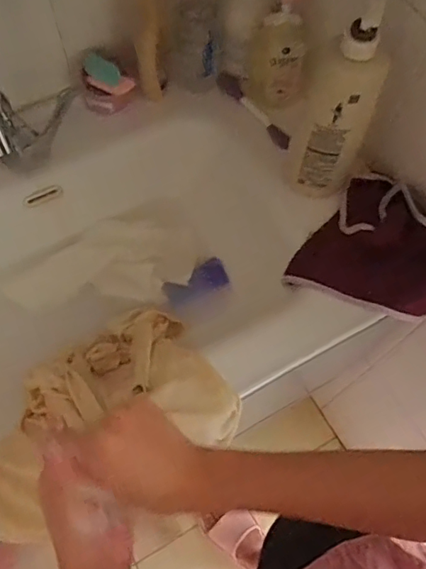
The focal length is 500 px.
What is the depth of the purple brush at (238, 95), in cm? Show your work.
Edge pixels: (218, 73), (289, 144)
Actual span across the line of sight ≈ 14.7 cm
Span in the image = √((289 − 218)² + (144 − 73)²) = 100 px
Depth = focal length × actual span ÷ span in the image = 500 × 14.7 ÷ 100 = 73.5 cm
